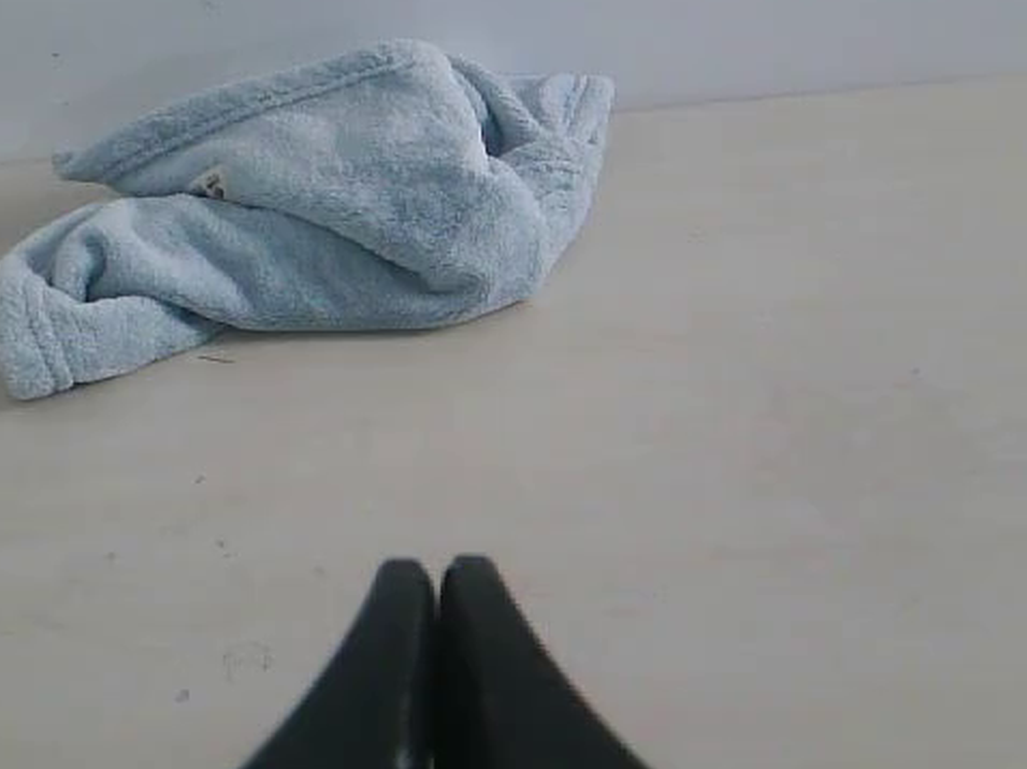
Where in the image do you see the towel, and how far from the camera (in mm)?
x=308, y=209, 476 mm
